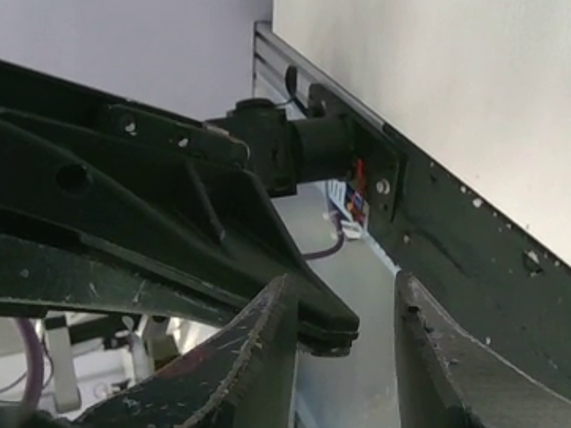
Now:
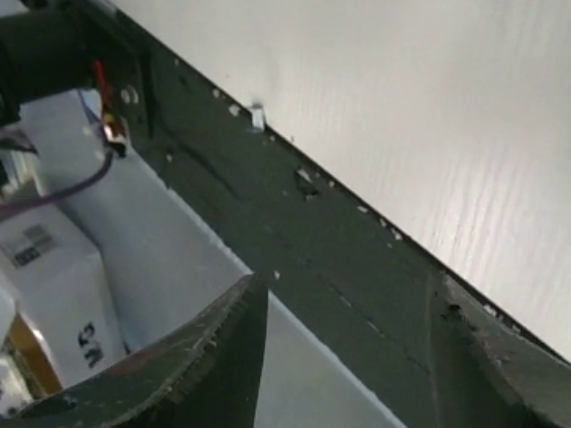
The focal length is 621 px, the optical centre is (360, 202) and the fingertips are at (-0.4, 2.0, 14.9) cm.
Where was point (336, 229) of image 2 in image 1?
[554, 302]
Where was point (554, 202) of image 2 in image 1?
out of view
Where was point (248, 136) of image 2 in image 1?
[485, 223]
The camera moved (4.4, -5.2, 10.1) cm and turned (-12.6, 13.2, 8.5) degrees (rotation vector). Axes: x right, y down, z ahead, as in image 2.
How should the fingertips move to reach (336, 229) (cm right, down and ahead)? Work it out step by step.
In image 1: (554, 302)
Lens distortion: small
With the camera's turn undone = (554, 302) rotated by (12.6, -13.2, -8.5) degrees = (406, 145)
Parallax in y = 145 - 229 = -84 px
Pixels from centre = 145 - 202 = -57 px
Depth = (focal length * move down - pixels from centre * move ahead) / parallax = (621 * (-5.2) - (-57) * 10.1) / (-84) = (-3229.2 - (-575.7)) / (-84) = -2653.5 / (-84) = 31.6 cm
Right of the camera = (x - centre x) * depth / focal length = (336 - 360) * 31.6 / 621 = -1.2 cm
Down from the camera = (y - centre y) * depth / focal length = (229 - 202) * 31.6 / 621 = 1.4 cm
Offset = (right, down, depth) - fingertips = (-1.2, 1.4, 31.6) - (-0.4, 2.0, 14.9) = (-0.8, -0.6, 16.7) cm
Would closing now pinch that exact spot? no
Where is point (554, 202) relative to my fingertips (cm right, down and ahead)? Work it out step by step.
In image 1: out of view, so can't triangulate
Depth: about 21.0 cm
Right of the camera = (x - centre x) * depth / focal length = (554 - 360) * 21.0 / 621 = 6.6 cm
Down from the camera = (y - centre y) * depth / focal length = (202 - 202) * 21.0 / 621 = 0.0 cm
Offset = (right, down, depth) - fingertips = (6.6, 0.0, 21.0) - (-0.4, 2.0, 14.9) = (7.0, -2.0, 6.1) cm
Would closing now pinch that exact spot? no
